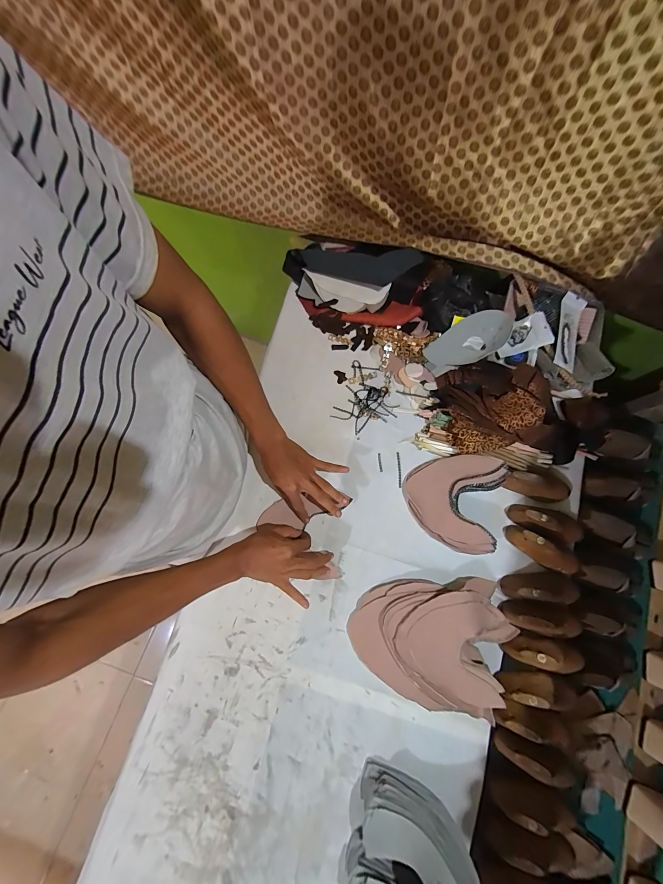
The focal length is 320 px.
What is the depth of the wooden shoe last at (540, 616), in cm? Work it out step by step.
Edges: (499, 608), (582, 626)
Physical size: about 14.9 cm
Size in pixels = sqrt((582 - 499)^2 + (626 - 608)^2) = 85 px
Depth = focal length * physical size / size in pixels = 320 * 14.9 / 85 = 56.1 cm
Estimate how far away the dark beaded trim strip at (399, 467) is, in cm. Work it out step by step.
Edges: (398, 451), (400, 488)
Physical size: about 7.4 cm
Size in pixels = sqrt((400 - 398)^2 + (488 - 451)^2) = 37 px
Depth = focal length * physical size / size in pixels = 320 * 7.4 / 37 = 64.0 cm
